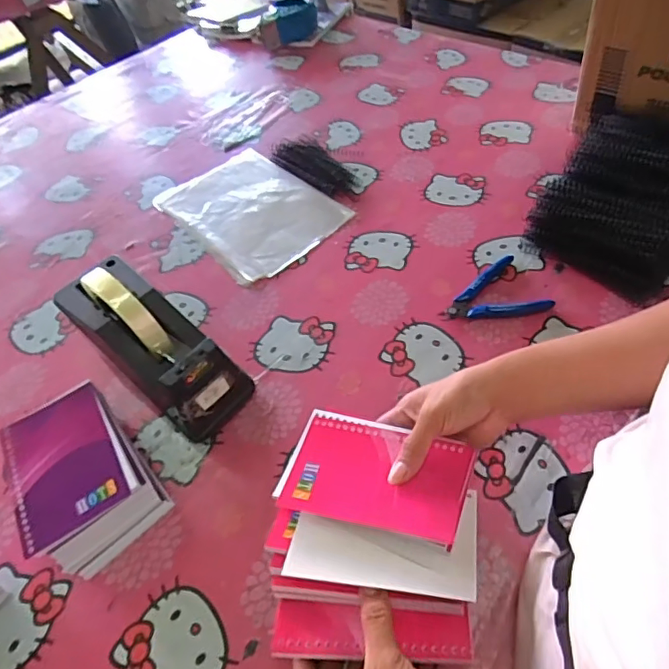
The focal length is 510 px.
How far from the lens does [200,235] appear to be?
713 millimetres

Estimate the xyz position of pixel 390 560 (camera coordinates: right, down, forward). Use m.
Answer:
(0.041, 0.153, 0.376)

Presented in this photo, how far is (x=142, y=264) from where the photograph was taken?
69.0 centimetres

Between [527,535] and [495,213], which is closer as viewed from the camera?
[527,535]

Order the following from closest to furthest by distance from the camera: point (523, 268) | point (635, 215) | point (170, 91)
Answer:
point (635, 215) < point (523, 268) < point (170, 91)

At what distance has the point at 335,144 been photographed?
0.802 meters

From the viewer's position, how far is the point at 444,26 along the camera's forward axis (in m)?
1.774

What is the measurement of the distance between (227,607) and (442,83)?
0.834 m

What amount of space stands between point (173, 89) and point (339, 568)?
0.965m

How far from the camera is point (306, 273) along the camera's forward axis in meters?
0.637

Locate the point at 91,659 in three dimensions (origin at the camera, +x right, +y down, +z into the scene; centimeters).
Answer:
(-17.8, 23.8, 44.0)

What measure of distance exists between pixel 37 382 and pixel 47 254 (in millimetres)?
219

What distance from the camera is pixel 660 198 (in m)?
0.512

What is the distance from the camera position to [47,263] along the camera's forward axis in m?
0.724

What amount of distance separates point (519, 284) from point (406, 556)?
328 millimetres

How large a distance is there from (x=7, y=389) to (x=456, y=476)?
0.494 meters

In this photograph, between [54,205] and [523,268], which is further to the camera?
[54,205]

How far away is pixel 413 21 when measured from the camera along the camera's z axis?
1.862m

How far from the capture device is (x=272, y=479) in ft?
1.621

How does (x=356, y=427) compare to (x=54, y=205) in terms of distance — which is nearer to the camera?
(x=356, y=427)

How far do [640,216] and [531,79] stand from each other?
0.467 m

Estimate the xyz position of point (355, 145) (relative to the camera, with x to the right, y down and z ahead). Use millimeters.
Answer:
(34, -300, 781)

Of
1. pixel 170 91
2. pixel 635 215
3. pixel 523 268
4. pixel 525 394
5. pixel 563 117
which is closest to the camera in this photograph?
pixel 525 394
